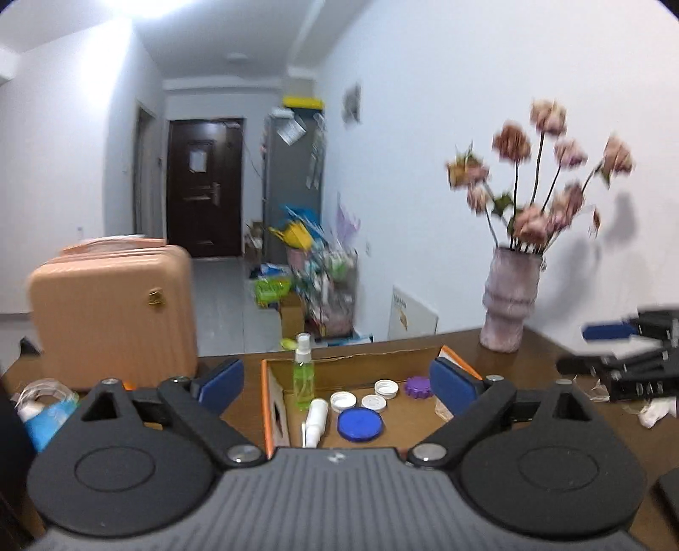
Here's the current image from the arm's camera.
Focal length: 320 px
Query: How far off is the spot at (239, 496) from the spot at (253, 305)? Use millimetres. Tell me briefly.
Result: Straight-line distance, the spot at (253, 305) to the spot at (239, 496): 3003 millimetres.
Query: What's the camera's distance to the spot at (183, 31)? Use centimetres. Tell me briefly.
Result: The camera sees the spot at (183, 31) at a depth of 210.3 centimetres.
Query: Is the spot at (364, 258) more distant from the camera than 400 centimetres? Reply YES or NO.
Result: NO
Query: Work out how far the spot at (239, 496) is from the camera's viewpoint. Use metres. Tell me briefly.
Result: The distance between the lens and the spot at (239, 496) is 0.043 metres.
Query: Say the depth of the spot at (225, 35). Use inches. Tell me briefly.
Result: The spot at (225, 35) is at a depth of 93.6 inches.
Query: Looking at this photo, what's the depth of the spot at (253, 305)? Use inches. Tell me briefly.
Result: The depth of the spot at (253, 305) is 115.7 inches.
